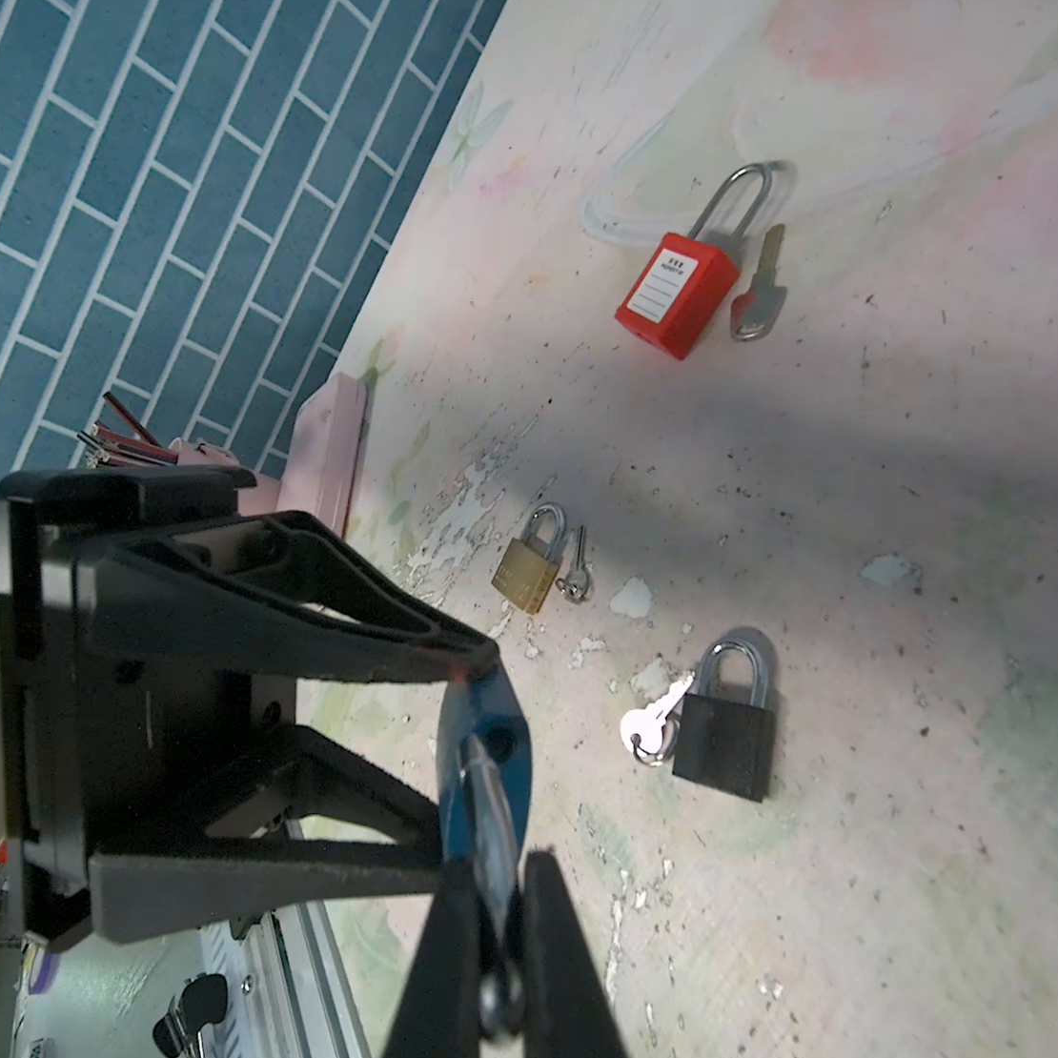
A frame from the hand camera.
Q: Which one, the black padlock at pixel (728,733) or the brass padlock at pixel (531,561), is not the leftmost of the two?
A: the black padlock
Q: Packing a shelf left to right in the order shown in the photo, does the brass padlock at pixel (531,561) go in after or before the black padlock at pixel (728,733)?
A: before
